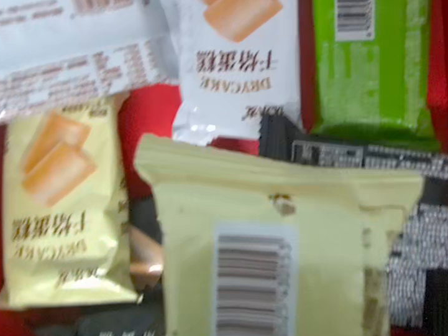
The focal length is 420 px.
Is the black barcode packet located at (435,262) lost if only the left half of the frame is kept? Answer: yes
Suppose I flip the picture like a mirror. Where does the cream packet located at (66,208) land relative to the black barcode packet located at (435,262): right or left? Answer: right
